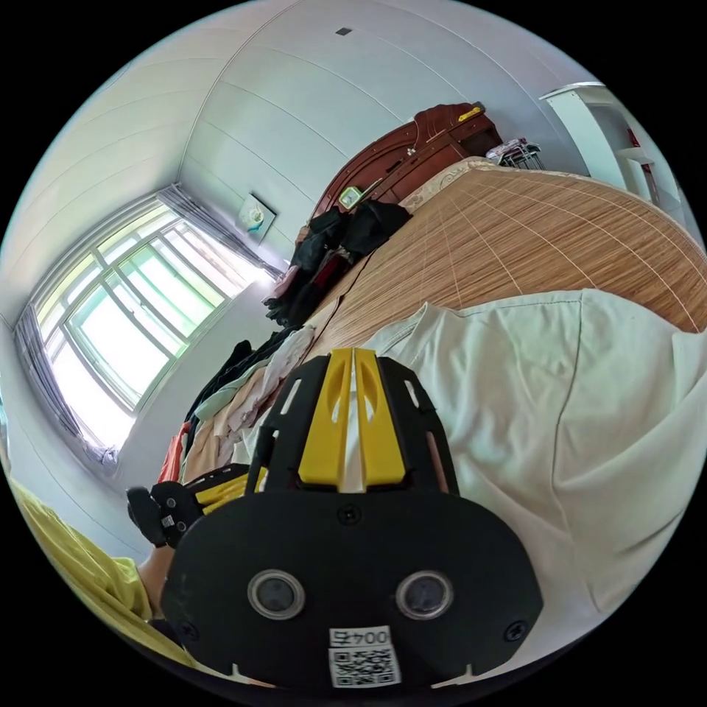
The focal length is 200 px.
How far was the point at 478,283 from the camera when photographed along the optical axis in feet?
0.661

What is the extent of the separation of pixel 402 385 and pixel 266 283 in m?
2.447

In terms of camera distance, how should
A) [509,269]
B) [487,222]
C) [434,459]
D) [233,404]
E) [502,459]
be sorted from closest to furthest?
[434,459] → [502,459] → [509,269] → [487,222] → [233,404]

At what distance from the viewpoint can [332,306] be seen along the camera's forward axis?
2.290ft

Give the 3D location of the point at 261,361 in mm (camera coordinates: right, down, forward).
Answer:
(-275, 12, 563)

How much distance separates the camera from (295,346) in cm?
57.9

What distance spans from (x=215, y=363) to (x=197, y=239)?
1621mm

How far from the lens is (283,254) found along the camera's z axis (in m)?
2.099

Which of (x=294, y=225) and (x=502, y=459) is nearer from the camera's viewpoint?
(x=502, y=459)

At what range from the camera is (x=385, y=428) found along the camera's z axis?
73 millimetres

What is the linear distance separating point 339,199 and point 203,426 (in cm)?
178.6

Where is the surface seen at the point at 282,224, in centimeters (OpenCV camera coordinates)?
(-75.2, -137.4, 179.1)

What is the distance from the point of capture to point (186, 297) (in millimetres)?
1600

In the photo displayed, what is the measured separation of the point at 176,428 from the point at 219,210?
238.5 cm

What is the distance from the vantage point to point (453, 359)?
15.8 cm

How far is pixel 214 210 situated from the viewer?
1.729 metres

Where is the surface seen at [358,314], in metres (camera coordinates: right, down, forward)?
(0.007, -0.099, 0.459)

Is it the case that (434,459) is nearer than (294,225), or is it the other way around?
(434,459)

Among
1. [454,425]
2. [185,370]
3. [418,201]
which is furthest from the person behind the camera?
[185,370]

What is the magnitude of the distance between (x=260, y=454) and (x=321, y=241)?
4.446 feet

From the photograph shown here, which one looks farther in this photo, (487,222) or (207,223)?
(207,223)

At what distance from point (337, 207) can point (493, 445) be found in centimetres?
152.4

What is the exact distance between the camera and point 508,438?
0.290ft
